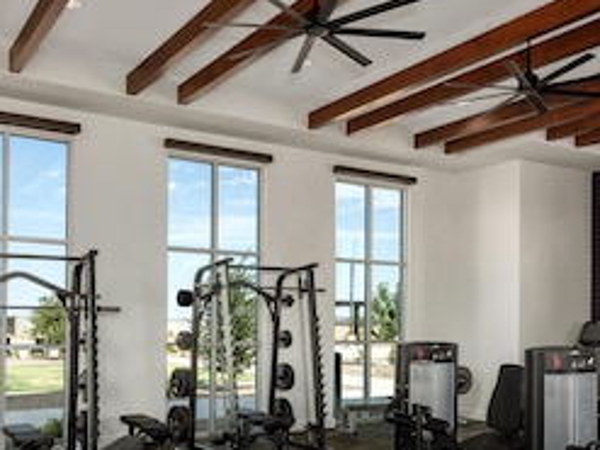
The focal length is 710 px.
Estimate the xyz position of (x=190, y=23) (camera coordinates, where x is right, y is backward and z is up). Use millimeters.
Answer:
(-873, -5803, 1525)

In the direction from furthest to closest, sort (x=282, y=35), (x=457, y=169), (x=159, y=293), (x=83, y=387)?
(x=457, y=169) > (x=159, y=293) > (x=83, y=387) > (x=282, y=35)

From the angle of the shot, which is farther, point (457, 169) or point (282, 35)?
point (457, 169)

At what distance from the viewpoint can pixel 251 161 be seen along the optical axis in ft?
27.6

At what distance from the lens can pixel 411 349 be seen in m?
5.68

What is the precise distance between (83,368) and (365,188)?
4532mm

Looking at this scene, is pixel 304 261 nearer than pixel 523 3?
No

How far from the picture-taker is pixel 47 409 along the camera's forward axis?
7.18 m

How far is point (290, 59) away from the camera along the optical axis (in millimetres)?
6914

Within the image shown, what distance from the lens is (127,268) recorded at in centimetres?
727

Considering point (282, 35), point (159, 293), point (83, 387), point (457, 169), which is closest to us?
point (282, 35)

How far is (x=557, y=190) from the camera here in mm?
10003

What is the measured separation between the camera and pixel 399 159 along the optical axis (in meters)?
9.53

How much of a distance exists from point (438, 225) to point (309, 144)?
7.96ft

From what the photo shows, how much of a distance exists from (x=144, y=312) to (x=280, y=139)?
2.62m

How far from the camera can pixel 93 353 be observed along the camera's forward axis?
5.96 meters

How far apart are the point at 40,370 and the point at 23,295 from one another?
0.75 metres

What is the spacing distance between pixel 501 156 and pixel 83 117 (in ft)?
17.2

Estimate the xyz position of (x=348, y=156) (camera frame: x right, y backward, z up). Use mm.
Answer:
(579, -9269, 797)

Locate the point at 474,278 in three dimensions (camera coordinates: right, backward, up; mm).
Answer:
(2334, -9815, -775)

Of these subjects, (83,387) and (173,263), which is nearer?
(83,387)

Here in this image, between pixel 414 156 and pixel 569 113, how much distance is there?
2106 mm

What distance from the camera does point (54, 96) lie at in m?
6.86
